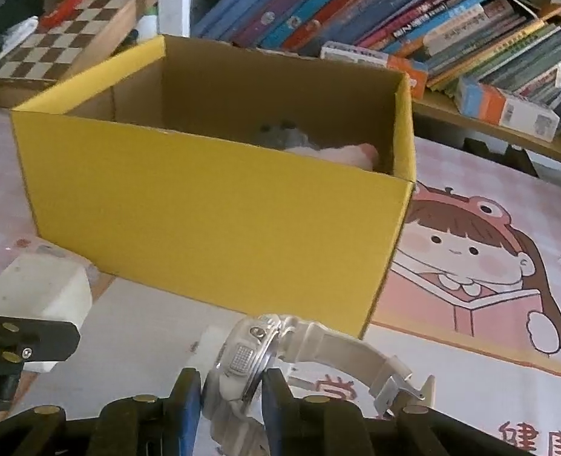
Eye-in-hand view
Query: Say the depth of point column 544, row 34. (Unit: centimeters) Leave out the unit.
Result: 50.6
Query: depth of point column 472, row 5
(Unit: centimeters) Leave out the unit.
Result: 51.5
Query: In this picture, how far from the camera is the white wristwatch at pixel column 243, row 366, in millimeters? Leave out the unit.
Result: 134
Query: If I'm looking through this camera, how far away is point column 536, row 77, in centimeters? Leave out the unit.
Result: 53.9
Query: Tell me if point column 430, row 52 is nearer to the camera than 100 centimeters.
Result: yes
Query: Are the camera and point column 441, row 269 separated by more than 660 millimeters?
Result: no
